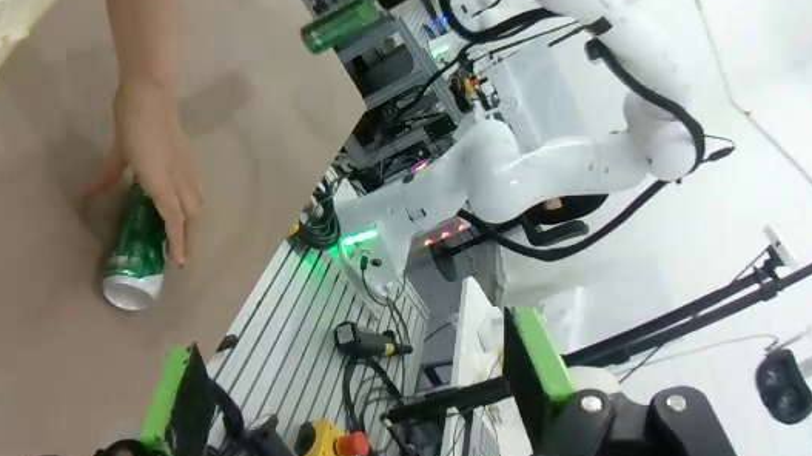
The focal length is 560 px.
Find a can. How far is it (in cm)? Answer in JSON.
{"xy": [137, 262], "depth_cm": 49.8}
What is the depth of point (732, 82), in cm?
394.1
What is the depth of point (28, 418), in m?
0.370
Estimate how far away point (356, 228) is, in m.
1.236
